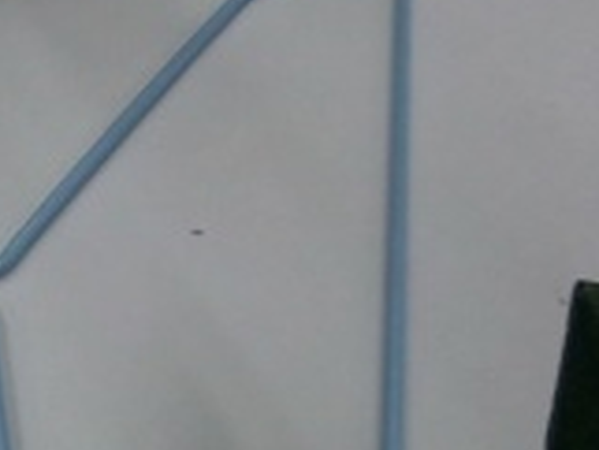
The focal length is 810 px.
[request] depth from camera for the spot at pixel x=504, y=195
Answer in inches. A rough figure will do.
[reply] 9
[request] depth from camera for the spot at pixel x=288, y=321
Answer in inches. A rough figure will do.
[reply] 8
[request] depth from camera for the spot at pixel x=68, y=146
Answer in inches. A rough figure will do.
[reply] 9
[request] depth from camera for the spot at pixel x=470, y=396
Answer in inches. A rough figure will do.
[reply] 8
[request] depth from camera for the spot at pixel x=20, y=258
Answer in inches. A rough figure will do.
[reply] 8
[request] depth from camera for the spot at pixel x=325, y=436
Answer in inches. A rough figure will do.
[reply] 7
